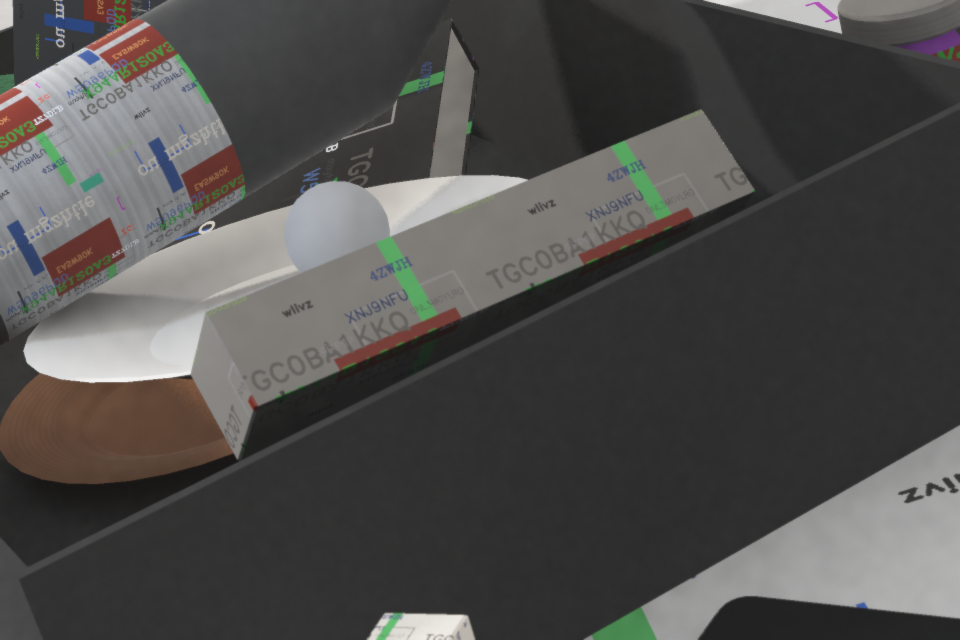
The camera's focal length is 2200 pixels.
- Please tell me the depth of the box at (455, 281) as seen from the camera.
- 74 cm
- Camera distance of the ball at (333, 223)?
- 87 cm
- depth from camera for the point at (147, 385)
- 103 cm
- Between the point at (703, 479) and the point at (756, 185), which is at greater depth?
- The point at (756, 185)
- Can you tell how far the point at (746, 441) is from the camera?
- 78 cm
- How much is the distance from the ball at (333, 223) to the box at (455, 281)?
- 14 cm
